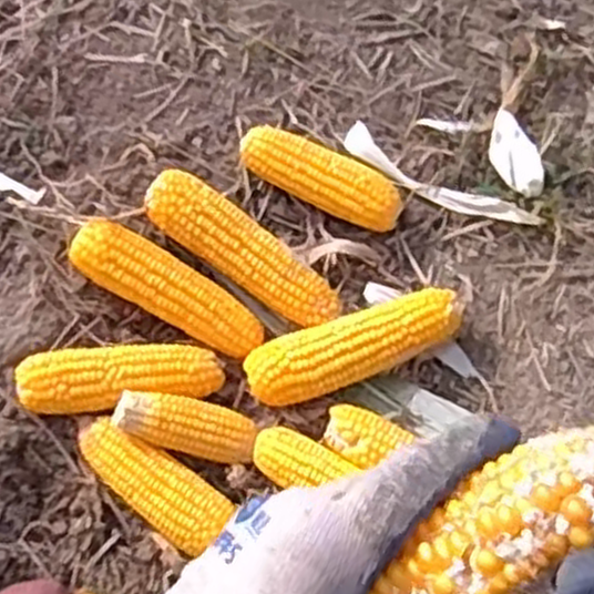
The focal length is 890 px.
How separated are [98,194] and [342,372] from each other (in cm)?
27.5

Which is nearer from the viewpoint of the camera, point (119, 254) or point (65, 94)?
point (119, 254)

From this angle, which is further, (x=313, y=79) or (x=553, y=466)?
(x=313, y=79)

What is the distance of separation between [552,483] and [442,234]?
560mm

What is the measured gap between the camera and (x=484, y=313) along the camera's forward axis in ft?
2.603

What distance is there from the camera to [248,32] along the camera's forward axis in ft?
2.888

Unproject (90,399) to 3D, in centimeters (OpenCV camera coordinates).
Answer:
(-16.9, 8.4, 74.1)

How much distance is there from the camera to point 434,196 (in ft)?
2.692

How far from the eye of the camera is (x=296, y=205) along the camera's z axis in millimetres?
827

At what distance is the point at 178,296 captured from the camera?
761 mm

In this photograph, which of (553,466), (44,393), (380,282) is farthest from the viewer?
(380,282)

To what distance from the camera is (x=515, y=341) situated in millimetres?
785

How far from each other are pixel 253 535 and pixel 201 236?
501 mm

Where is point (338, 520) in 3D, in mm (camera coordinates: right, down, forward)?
(13, 70, 281)

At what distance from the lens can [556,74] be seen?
2.817ft

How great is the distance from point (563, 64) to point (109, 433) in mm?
549

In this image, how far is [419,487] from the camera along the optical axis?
0.941 ft

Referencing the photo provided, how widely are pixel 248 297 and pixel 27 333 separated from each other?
19.2 cm

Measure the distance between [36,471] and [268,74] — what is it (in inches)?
16.65

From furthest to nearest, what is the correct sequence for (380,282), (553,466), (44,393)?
(380,282)
(44,393)
(553,466)

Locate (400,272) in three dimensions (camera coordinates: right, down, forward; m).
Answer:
(0.095, -0.023, 0.811)

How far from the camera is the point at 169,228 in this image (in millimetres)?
772

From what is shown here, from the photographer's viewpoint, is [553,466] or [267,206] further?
[267,206]
